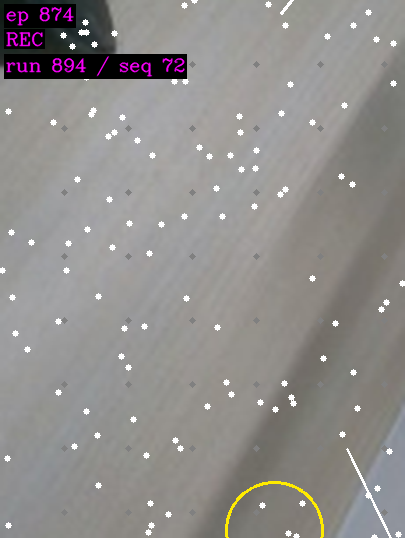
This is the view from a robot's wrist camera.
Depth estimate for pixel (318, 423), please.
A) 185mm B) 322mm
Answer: A
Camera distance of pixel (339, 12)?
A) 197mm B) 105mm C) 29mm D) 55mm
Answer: A
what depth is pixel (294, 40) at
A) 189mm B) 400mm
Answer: A
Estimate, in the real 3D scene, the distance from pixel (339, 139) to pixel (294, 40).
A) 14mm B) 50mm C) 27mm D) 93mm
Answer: C
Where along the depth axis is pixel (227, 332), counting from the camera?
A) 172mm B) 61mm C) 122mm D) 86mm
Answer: A
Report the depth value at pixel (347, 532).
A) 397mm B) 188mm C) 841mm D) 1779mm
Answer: B
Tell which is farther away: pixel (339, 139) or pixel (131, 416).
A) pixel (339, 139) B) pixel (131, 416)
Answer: A
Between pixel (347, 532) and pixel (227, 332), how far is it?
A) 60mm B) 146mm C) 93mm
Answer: A
